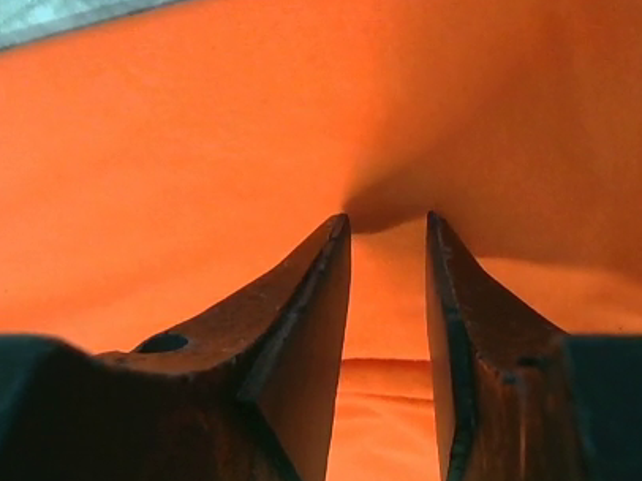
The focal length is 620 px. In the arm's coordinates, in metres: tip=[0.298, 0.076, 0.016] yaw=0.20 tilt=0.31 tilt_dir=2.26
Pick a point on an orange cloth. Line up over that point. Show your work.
Orange cloth: pixel (555, 81)
Spot straight below the gripper: (388, 222)
Offset right in the picture ≈ 0.035 m
Offset up in the picture ≈ 0.041 m
Picture right, in the arm's axes = (cos(yaw), sin(yaw)) = (cos(0.20), sin(0.20)) = (0.980, 0.199)
Picture up, in the arm's axes = (-sin(yaw), cos(yaw)) = (-0.199, 0.980)
Move = offset right · picture right + offset up · picture up = 0.035 · (0.980, 0.199) + 0.041 · (-0.199, 0.980) = (0.026, 0.047) m
New position = tip + move = (0.298, 0.076) + (0.026, 0.047) = (0.324, 0.123) m
Length of the move = √(0.026² + 0.047²) = 0.054 m
Already lined up (within 0.02 m)? 0.054 ≥ 0.02, so no
